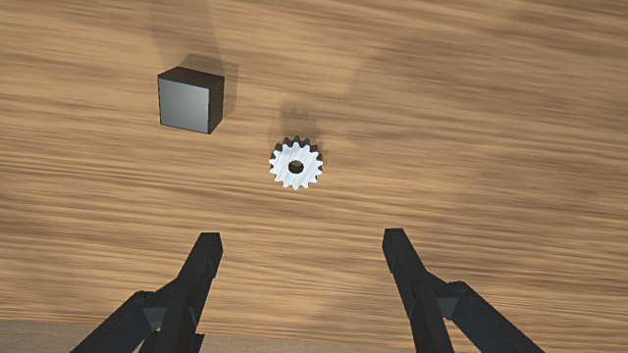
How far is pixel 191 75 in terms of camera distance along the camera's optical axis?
0.18 metres

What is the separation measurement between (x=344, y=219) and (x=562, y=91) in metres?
0.19

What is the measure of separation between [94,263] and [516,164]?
0.41 metres

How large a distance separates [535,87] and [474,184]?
3.31 inches

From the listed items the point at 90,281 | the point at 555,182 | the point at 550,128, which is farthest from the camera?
the point at 90,281

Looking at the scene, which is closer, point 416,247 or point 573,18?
point 573,18

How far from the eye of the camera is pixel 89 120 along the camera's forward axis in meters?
0.21

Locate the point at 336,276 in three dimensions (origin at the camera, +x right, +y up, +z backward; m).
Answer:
(0.024, -0.107, -0.302)

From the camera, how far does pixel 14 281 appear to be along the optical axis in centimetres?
30.5

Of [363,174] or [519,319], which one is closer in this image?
[363,174]

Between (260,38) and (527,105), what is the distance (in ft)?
0.64

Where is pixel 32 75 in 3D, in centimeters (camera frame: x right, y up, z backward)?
(-19.5, 7.0, -19.5)

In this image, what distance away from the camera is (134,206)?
9.96 inches

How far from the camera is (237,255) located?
28.5cm

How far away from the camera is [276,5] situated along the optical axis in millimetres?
173

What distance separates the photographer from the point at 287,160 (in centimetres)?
21.4

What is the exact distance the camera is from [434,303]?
10.7 centimetres
